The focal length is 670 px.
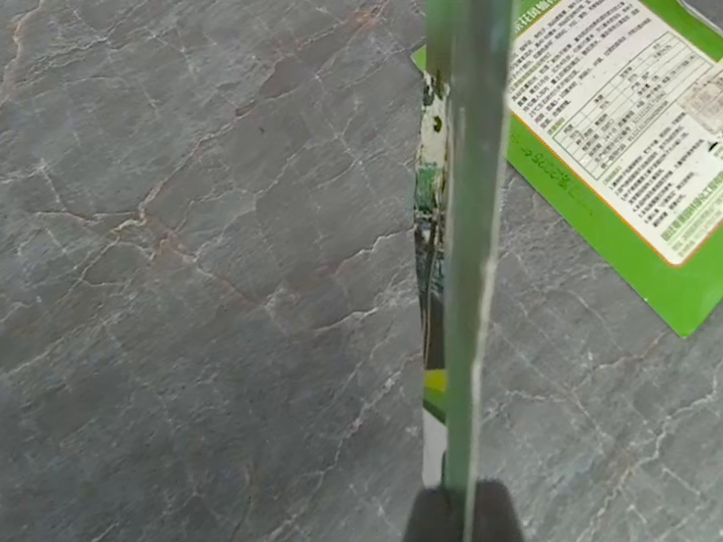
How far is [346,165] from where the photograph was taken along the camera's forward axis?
27.5 centimetres

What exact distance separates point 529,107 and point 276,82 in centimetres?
11.0

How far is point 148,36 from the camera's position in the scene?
312mm

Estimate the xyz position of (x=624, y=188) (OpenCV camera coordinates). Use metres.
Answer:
(0.102, -0.030, 0.248)

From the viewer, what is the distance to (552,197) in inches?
10.02

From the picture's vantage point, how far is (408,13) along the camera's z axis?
0.290 meters

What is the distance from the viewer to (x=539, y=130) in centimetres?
26.1

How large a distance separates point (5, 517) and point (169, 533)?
5.9 centimetres

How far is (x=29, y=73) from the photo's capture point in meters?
0.318

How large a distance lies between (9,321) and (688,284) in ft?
0.841

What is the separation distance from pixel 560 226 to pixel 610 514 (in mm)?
93

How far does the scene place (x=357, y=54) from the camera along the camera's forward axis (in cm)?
28.9

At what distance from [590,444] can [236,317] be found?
13.4 centimetres

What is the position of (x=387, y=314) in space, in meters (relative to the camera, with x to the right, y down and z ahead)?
(0.012, 0.013, 0.256)

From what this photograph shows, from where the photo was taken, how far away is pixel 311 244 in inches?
10.59

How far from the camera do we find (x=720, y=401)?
0.224 metres

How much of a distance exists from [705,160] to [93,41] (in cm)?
27.4

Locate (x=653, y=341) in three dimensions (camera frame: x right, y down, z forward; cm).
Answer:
(10.4, 2.3, 23.4)

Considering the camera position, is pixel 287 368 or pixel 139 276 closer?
pixel 287 368
